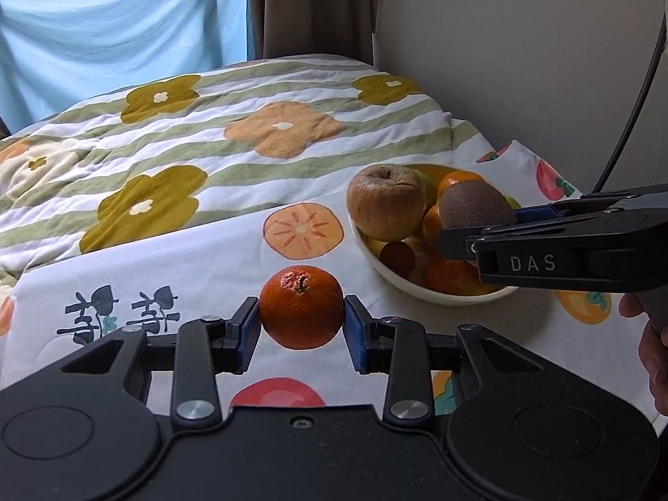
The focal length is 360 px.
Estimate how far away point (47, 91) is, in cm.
118.3
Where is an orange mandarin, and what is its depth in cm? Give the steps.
Location: (301, 307)
Edges: (301, 265), (301, 350)
Size in the image = 350 − 265 = 85 px
True size ≈ 3.4 cm
Distance from the camera = focal length × true size ÷ size in the image = 360 × 3.4 ÷ 85 = 14.4 cm
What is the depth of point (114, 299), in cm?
31.1
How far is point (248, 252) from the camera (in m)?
0.357
